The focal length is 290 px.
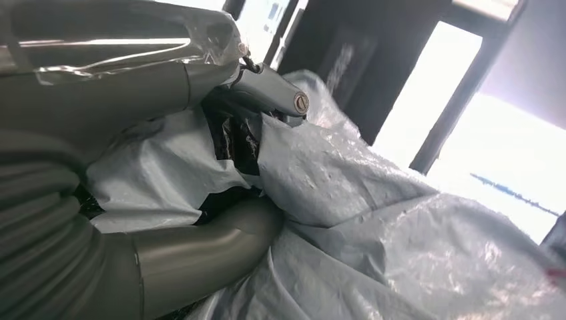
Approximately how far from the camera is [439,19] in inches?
12.16

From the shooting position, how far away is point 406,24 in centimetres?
31.7

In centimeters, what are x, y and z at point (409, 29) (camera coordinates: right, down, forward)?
(14.0, -14.7, 31.6)

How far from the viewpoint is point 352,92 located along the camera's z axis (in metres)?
0.339

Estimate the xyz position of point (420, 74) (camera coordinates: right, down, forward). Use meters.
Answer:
(0.153, -0.098, 0.319)

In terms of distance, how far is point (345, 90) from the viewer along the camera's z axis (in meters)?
0.340

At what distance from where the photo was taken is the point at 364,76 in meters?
0.333

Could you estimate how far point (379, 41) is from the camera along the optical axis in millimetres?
325

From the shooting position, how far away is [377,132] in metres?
0.337

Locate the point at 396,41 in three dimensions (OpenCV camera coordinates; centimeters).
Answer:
(12.7, -13.5, 32.0)

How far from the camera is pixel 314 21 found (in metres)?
0.339

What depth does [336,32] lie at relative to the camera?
33.5 cm
